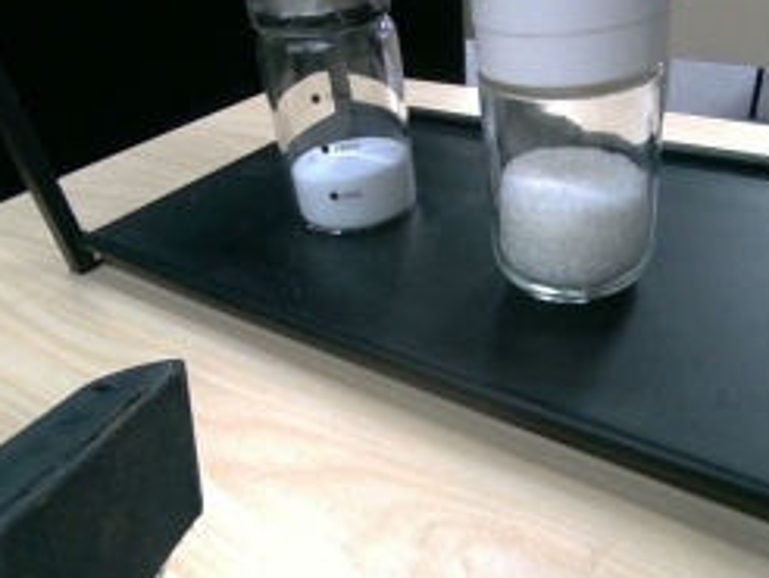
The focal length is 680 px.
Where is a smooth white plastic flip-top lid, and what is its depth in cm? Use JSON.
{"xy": [570, 17], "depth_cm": 18.4}
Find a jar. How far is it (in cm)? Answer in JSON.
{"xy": [317, 1], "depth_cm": 24.9}
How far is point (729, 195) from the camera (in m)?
0.30
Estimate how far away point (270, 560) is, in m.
0.18
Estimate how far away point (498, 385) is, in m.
0.21
